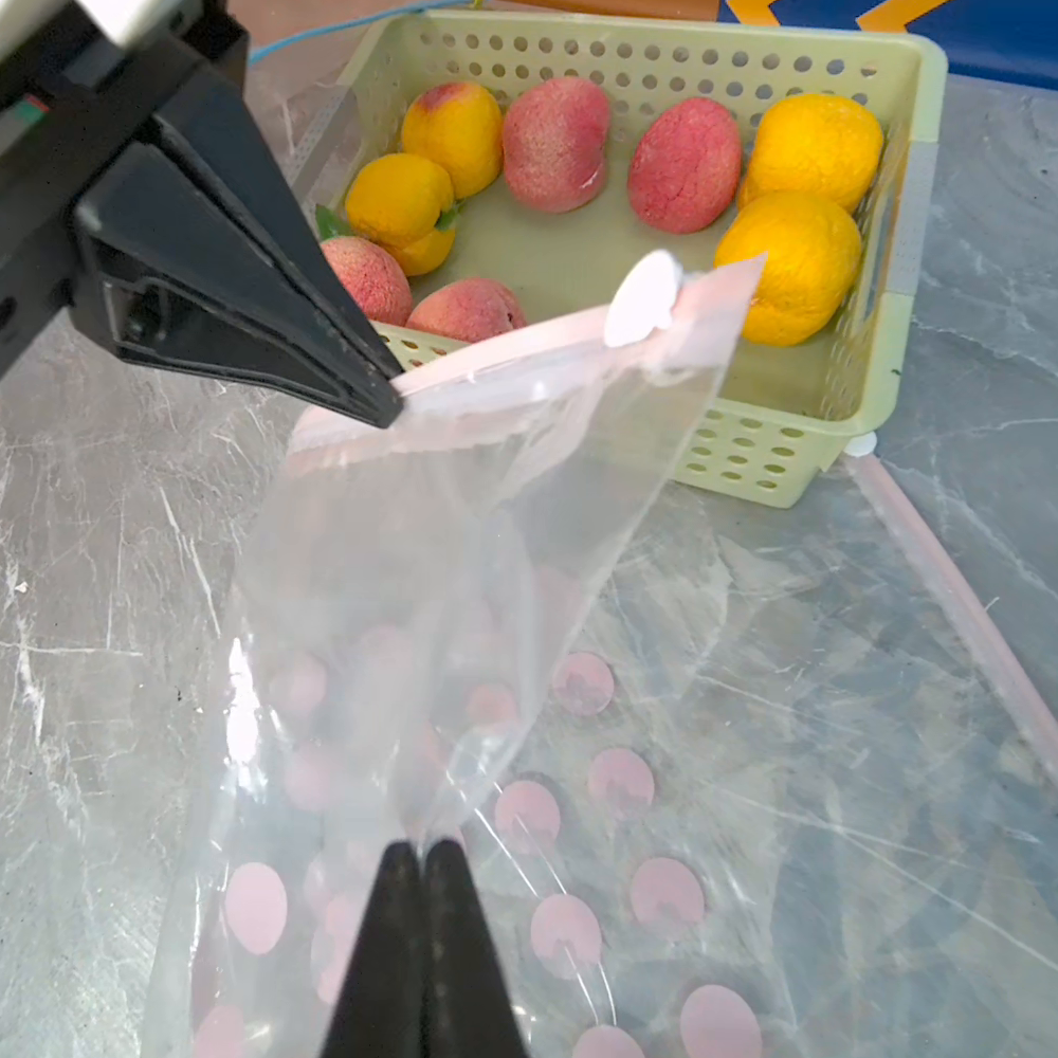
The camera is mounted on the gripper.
Input: Which way does the pink peach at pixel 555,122 have to go in the picture to reach the green basket at pixel 753,466? Up or down?
Output: down
Input: From the camera's view, compared with the pink peach, is the green basket at pixel 753,466 right or left?
Output: right
Input: if the fingers only open to 12 cm, is the pink peach too wide for them?
Output: no
